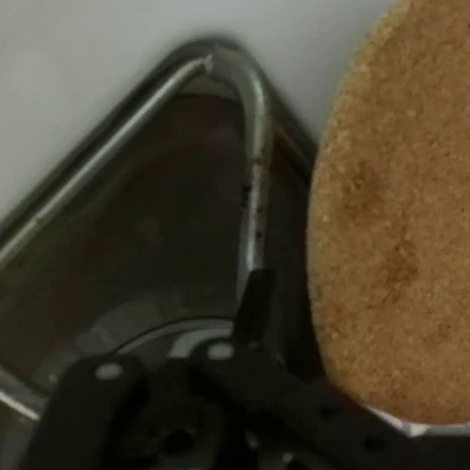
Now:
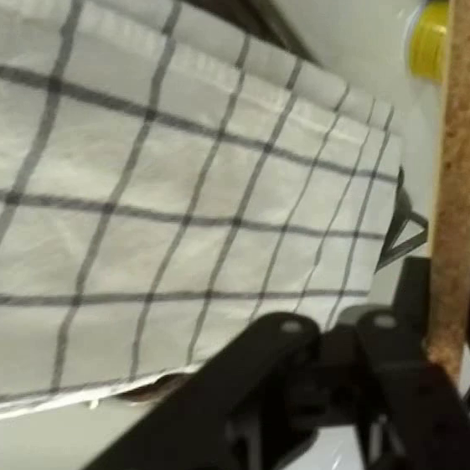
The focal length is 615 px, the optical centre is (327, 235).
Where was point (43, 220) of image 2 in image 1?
out of view
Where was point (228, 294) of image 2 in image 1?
out of view
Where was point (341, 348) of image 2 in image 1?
on the gripper
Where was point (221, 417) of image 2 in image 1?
on the gripper
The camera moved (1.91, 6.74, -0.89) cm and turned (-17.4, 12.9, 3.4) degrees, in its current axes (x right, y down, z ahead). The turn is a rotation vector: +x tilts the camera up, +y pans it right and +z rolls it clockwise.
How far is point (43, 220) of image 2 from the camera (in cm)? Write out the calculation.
In image 1: out of view, so can't triangulate
Depth by eye: about 20.4 cm
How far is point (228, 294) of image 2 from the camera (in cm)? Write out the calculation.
In image 1: out of view, so can't triangulate
Depth by eye: about 29.9 cm
